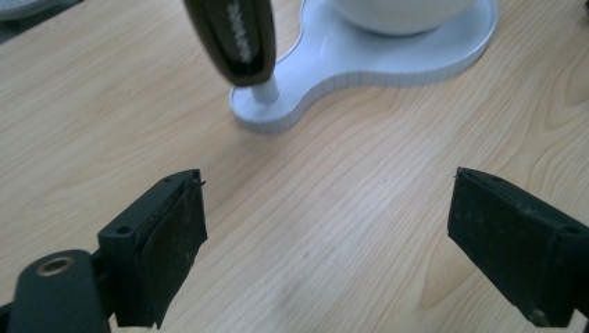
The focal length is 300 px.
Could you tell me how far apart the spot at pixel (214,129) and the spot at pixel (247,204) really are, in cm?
About 7.3 cm.
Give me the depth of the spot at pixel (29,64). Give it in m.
About 0.312 m.
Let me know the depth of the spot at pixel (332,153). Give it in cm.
About 21.5 cm.
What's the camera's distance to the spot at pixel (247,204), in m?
About 0.202 m.
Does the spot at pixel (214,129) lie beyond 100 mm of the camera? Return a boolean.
True
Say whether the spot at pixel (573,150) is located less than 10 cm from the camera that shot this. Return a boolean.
False
